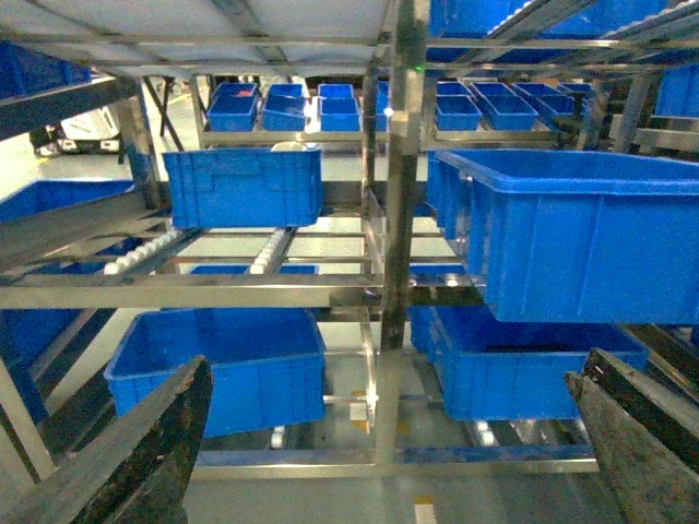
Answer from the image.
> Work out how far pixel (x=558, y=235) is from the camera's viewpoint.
About 48.9 cm.
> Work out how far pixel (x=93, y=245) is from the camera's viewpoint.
About 101.4 cm.
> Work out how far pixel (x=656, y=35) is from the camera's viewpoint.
About 74.8 cm.
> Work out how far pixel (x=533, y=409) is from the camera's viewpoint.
About 99.1 cm.
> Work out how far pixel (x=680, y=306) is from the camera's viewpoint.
About 52.6 cm.
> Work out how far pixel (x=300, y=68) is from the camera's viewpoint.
About 103.9 cm.
